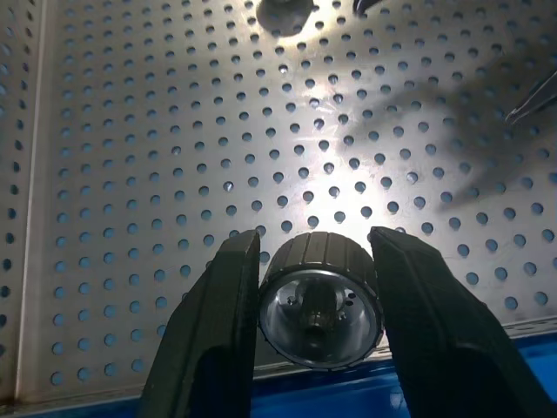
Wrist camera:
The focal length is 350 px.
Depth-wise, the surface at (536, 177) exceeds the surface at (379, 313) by 3.6 in.
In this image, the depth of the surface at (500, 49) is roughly 8.3 in.
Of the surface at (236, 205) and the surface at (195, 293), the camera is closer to the surface at (195, 293).
